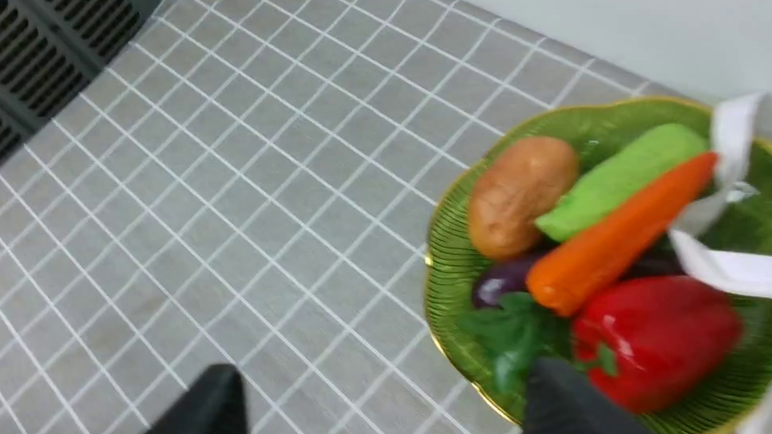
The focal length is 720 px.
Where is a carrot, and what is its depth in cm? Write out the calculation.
Position in the image: (586, 263)
Opposite edges: (537, 302), (716, 160)
Size in pixels = √((716 − 537)² + (302 − 160)²) = 228 px
Physical size ≈ 14.7 cm
Depth = focal length × physical size / size in pixels = 720 × 14.7 / 228 = 46.4 cm
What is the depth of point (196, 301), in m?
0.586
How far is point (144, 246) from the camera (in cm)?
62.9
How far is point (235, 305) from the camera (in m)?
0.575
